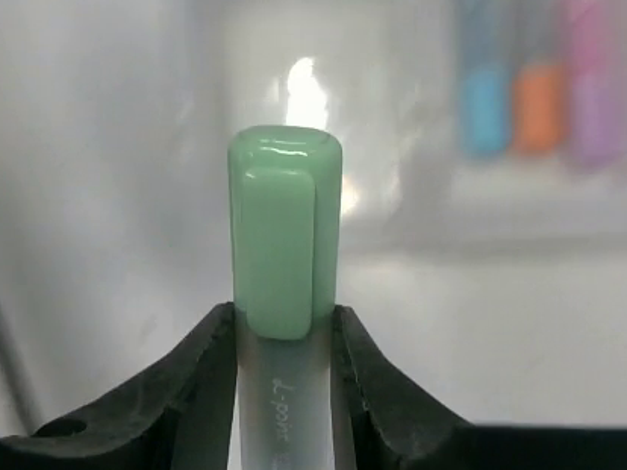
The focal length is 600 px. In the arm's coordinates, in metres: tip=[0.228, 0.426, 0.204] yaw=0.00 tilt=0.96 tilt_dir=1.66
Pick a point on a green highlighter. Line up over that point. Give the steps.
Green highlighter: pixel (285, 167)
Where the gripper would land: (284, 319)
Gap right in the image ≈ 0.005 m
Gap up in the image ≈ 0.032 m
Image right, in the arm's axes = (cos(yaw), sin(yaw)) = (cos(0.00), sin(0.00)) = (1.000, 0.000)
Image up, in the arm's axes = (-sin(yaw), cos(yaw)) = (0.000, 1.000)
Move = gap right × image right + gap up × image up = 0.005 × (1.000, 0.000) + 0.032 × (0.000, 1.000) = (0.005, 0.032) m
New position = tip + move = (0.228, 0.426) + (0.005, 0.032) = (0.233, 0.458) m
Distance to move = √(0.005² + 0.032²) = 0.032 m
Lined up before moving (within 0.02 m)? 0.032 ≥ 0.02, so no
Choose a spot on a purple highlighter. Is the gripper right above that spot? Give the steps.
Purple highlighter: pixel (598, 134)
Where the gripper would land: (284, 319)
Gap right in the image ≈ 0.140 m
Gap up in the image ≈ 0.092 m
Image right, in the arm's axes = (cos(yaw), sin(yaw)) = (cos(0.00), sin(0.00)) = (1.000, 0.000)
Image up, in the arm's axes = (-sin(yaw), cos(yaw)) = (0.000, 1.000)
Move = gap right × image right + gap up × image up = 0.140 × (1.000, 0.000) + 0.092 × (0.000, 1.000) = (0.140, 0.092) m
New position = tip + move = (0.228, 0.426) + (0.140, 0.092) = (0.368, 0.518) m
Distance to move = √(0.140² + 0.092²) = 0.168 m
Lined up (within 0.02 m)? 0.168 ≥ 0.02, so no
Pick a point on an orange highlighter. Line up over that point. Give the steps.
Orange highlighter: pixel (541, 79)
Where the gripper would land: (284, 319)
Gap right in the image ≈ 0.111 m
Gap up in the image ≈ 0.123 m
Image right, in the arm's axes = (cos(yaw), sin(yaw)) = (cos(0.00), sin(0.00)) = (1.000, 0.000)
Image up, in the arm's axes = (-sin(yaw), cos(yaw)) = (0.000, 1.000)
Move = gap right × image right + gap up × image up = 0.111 × (1.000, 0.000) + 0.123 × (0.000, 1.000) = (0.111, 0.123) m
New position = tip + move = (0.228, 0.426) + (0.111, 0.123) = (0.339, 0.549) m
Distance to move = √(0.111² + 0.123²) = 0.166 m
Lined up before moving (within 0.02 m)? 0.166 ≥ 0.02, so no
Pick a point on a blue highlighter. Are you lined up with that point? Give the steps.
Blue highlighter: pixel (483, 79)
Where the gripper would land: (284, 319)
Gap right in the image ≈ 0.081 m
Gap up in the image ≈ 0.125 m
Image right, in the arm's axes = (cos(yaw), sin(yaw)) = (cos(0.00), sin(0.00)) = (1.000, 0.000)
Image up, in the arm's axes = (-sin(yaw), cos(yaw)) = (0.000, 1.000)
Move = gap right × image right + gap up × image up = 0.081 × (1.000, 0.000) + 0.125 × (0.000, 1.000) = (0.081, 0.125) m
New position = tip + move = (0.228, 0.426) + (0.081, 0.125) = (0.309, 0.551) m
Distance to move = √(0.081² + 0.125²) = 0.149 m
Lined up (within 0.02 m)? 0.149 ≥ 0.02, so no
